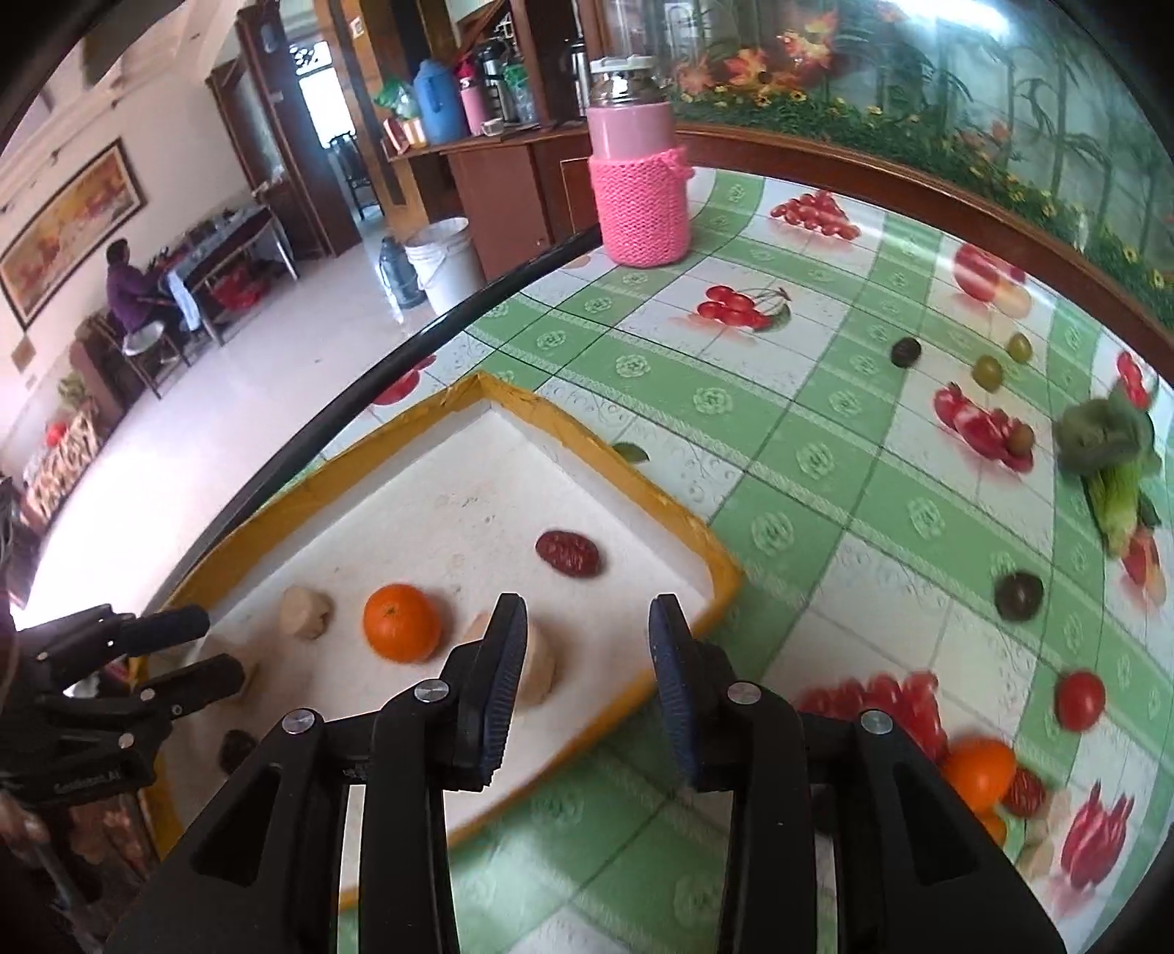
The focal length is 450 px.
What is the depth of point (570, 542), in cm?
19.1
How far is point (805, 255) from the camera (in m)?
0.34
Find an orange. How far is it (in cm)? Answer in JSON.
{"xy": [401, 624], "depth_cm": 16.6}
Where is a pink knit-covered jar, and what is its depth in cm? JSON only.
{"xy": [637, 164], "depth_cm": 26.9}
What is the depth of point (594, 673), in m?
0.17
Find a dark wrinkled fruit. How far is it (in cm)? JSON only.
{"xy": [572, 555], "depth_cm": 18.9}
